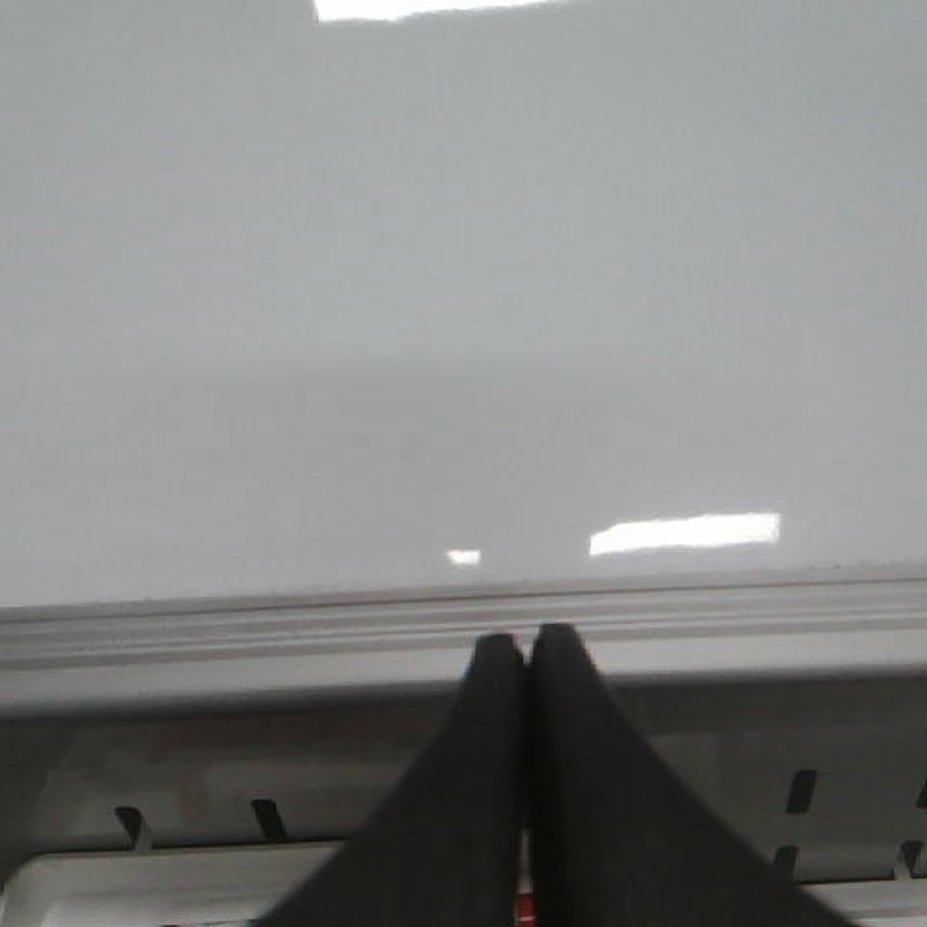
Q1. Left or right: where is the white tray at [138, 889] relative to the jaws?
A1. Left.

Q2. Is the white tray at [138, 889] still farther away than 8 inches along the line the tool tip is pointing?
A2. Nope.

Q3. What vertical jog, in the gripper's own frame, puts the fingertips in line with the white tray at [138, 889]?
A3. Down: 6.3 inches.

